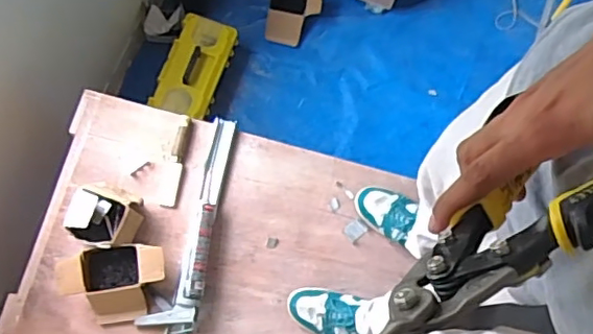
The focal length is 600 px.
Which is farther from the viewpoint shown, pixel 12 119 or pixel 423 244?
pixel 12 119

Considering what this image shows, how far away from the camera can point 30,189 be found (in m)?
2.337

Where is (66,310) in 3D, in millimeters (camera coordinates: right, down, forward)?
(-536, 335, 1373)

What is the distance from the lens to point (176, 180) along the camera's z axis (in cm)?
145.3

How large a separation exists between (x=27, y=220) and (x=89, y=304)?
3.711 feet

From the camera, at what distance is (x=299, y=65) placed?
2.384 metres

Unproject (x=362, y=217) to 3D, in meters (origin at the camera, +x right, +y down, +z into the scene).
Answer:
(0.160, 0.122, 1.461)

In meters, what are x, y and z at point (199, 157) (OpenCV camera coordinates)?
(-0.240, -0.025, 1.477)

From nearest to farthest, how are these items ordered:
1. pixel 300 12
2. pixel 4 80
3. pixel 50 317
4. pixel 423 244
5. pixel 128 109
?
pixel 423 244
pixel 50 317
pixel 128 109
pixel 4 80
pixel 300 12

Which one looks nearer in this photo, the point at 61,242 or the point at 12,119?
the point at 61,242

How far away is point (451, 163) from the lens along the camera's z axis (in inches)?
29.24

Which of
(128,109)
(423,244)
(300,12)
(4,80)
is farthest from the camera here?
(300,12)

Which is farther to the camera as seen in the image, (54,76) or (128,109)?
(54,76)

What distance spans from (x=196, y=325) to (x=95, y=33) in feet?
4.503

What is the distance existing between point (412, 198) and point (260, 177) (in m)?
0.375

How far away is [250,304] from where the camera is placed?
140.0 centimetres

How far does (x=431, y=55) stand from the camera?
7.997ft

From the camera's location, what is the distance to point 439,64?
8.002 ft

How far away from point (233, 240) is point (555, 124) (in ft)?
3.817

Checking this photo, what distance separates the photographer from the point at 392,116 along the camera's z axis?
7.774 ft

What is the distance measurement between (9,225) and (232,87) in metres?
1.022

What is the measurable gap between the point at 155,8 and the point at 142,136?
0.990 m

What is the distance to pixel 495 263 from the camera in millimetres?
299
